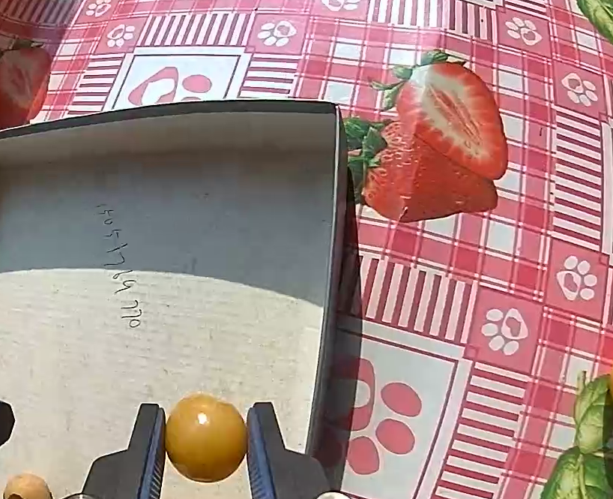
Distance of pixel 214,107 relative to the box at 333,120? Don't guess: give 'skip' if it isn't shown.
Approx. 46 mm.
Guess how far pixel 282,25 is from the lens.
Approx. 223 mm.
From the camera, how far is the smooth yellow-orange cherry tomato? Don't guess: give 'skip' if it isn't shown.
Approx. 107 mm.
